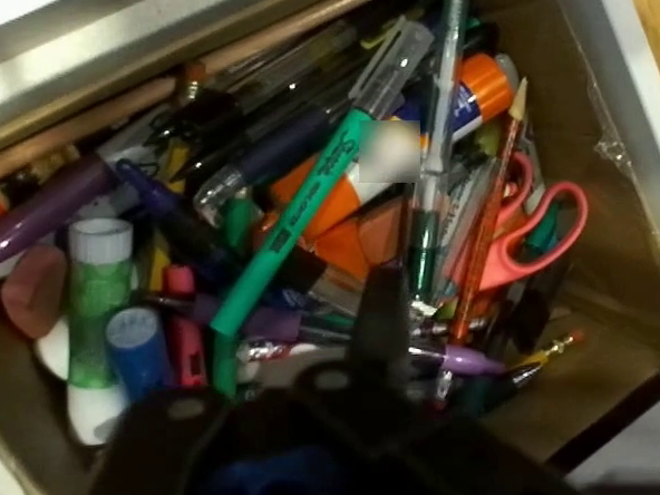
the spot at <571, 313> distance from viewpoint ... 37.3 cm
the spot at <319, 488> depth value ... 11.8 cm
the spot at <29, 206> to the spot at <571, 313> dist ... 22.9 cm
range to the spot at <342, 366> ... 12.2 cm
